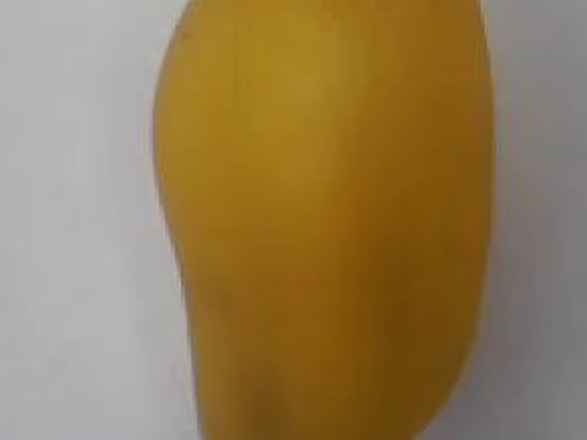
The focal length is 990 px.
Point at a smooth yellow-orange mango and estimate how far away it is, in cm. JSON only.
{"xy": [324, 111], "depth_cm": 16.3}
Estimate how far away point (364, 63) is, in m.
0.163
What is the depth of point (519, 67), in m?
0.217
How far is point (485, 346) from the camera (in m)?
0.231
